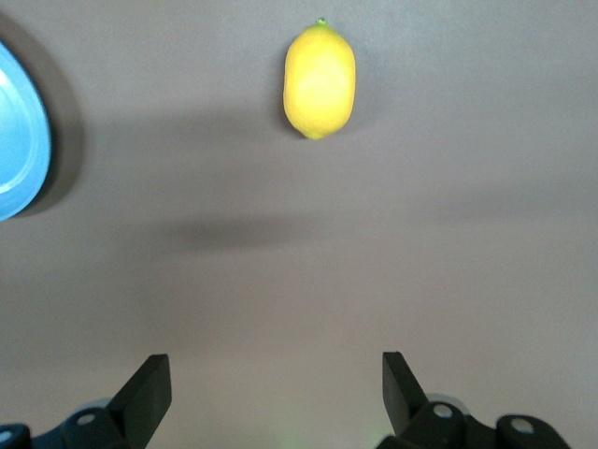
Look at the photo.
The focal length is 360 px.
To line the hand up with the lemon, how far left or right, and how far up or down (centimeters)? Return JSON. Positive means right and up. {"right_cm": 2.6, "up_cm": 14.6}
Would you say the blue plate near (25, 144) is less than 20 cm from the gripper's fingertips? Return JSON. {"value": false}
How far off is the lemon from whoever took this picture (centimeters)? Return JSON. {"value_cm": 27.8}
